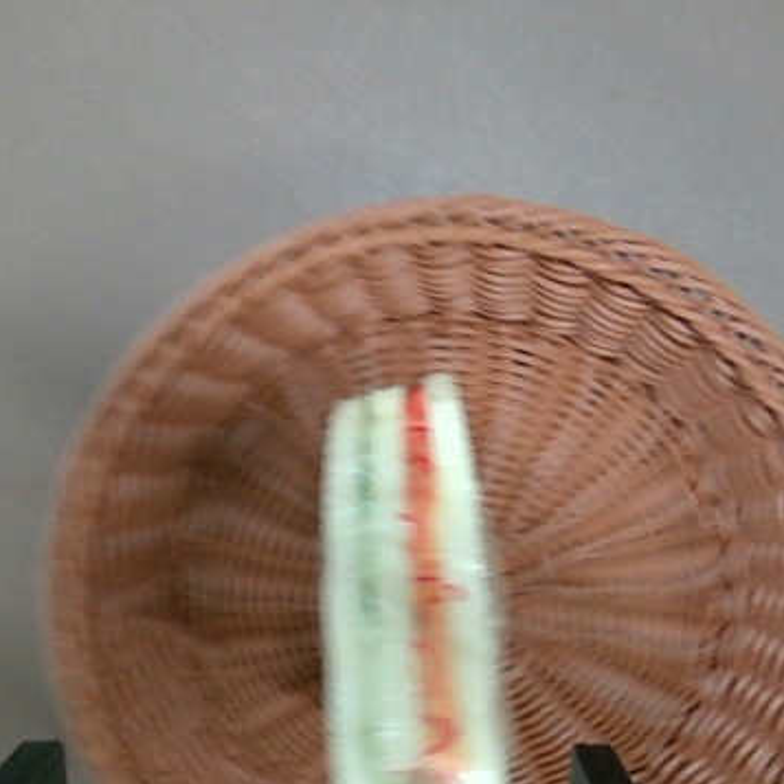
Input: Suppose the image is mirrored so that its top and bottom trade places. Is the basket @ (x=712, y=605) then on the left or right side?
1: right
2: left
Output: 1
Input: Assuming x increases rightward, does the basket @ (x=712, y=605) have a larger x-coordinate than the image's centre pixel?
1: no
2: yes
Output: 2
